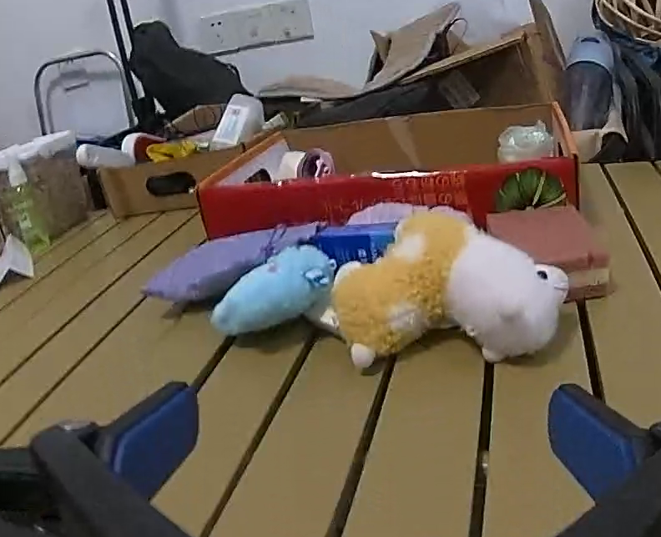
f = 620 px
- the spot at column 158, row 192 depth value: 30.1 inches
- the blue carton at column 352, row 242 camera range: 16.9 inches
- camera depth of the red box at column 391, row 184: 19.2 inches
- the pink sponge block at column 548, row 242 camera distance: 15.7 inches
